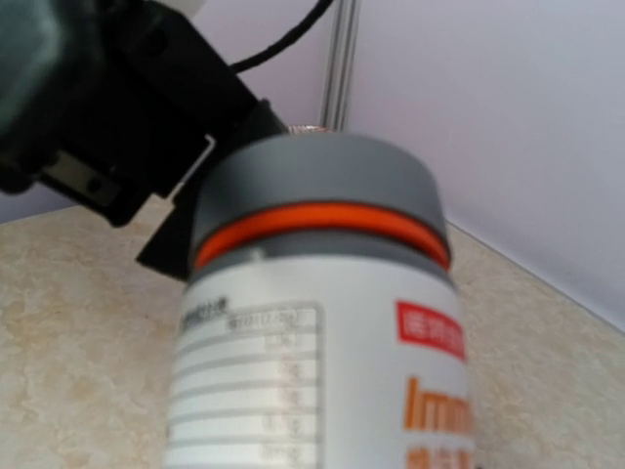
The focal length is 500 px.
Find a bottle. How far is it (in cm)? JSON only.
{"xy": [319, 351], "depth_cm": 6.2}
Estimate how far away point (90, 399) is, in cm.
38.9
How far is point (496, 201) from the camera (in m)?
0.688
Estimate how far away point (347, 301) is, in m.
0.066
